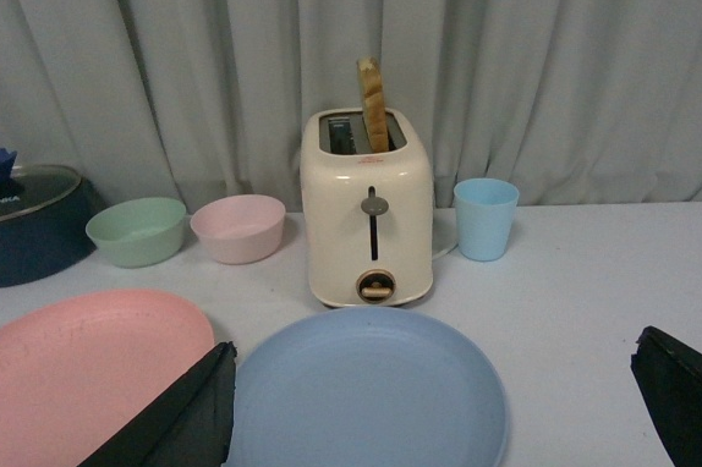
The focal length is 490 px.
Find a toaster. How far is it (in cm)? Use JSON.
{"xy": [367, 198], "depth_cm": 44.6}
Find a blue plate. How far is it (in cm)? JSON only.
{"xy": [369, 413], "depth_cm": 40.3}
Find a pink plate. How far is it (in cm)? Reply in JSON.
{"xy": [76, 367], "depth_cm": 46.0}
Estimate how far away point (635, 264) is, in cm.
59.5
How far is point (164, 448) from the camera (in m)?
0.071
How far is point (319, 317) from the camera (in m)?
0.482
